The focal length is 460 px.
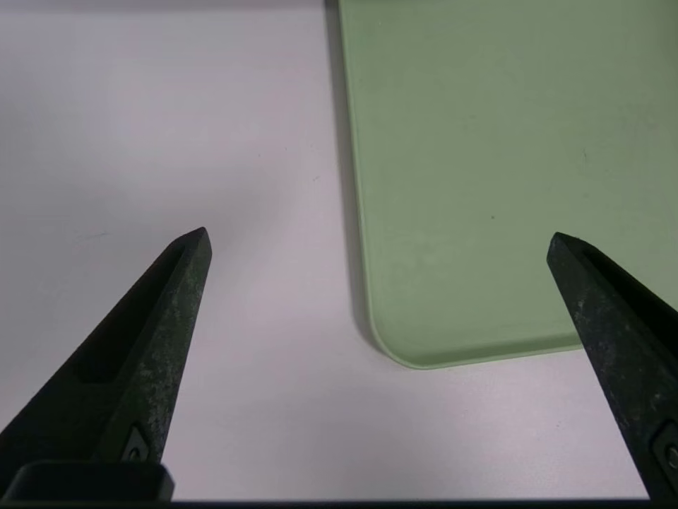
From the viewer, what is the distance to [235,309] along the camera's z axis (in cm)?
26.3

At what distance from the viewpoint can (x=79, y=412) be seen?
67 mm

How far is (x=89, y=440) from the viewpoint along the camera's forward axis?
0.063 meters

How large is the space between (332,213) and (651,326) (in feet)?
0.666

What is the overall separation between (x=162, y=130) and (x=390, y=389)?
203 millimetres

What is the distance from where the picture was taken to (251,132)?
27.1 cm

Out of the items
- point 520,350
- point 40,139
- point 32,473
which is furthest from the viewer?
point 520,350

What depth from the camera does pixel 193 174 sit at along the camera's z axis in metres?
0.265

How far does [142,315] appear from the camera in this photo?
0.087 m

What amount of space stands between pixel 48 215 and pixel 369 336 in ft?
0.637

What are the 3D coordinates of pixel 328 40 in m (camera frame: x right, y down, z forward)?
(-0.006, -0.132, 0.282)

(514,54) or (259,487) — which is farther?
(514,54)

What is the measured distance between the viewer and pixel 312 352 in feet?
0.879

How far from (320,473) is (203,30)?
0.270 m

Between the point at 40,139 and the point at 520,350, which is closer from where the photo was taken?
the point at 40,139

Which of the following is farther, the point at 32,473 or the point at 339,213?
the point at 339,213

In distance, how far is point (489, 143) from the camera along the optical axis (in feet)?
0.951

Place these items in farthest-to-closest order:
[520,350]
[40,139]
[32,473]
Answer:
[520,350]
[40,139]
[32,473]

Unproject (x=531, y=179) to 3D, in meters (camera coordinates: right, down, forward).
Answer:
(0.124, -0.048, 0.292)

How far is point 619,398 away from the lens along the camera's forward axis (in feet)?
0.300

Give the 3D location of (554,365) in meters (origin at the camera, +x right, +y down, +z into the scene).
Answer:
(0.138, 0.071, 0.288)

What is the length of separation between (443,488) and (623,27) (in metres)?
0.327

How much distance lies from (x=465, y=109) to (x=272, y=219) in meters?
0.141
